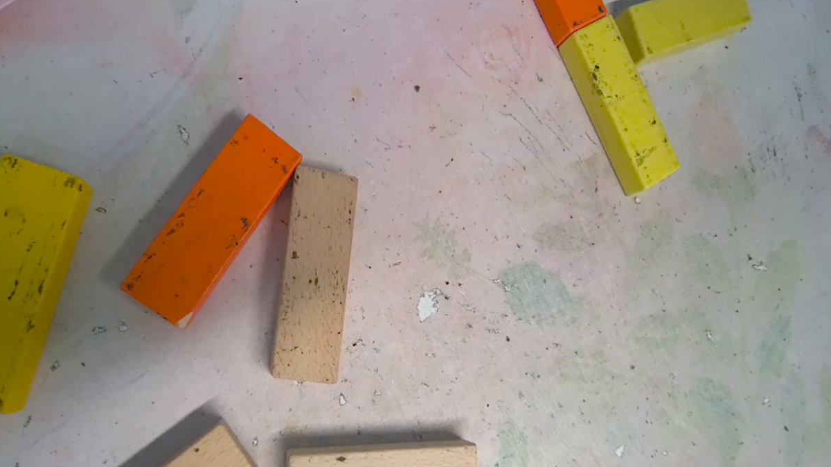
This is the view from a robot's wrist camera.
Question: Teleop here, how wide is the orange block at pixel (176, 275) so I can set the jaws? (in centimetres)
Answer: 2.9 cm

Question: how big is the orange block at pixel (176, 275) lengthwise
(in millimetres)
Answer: 87 mm

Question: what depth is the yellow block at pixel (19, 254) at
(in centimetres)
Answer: 17.7 cm

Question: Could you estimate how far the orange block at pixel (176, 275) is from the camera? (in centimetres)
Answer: 19.1 cm

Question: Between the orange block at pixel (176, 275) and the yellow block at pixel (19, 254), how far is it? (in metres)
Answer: 0.055 m

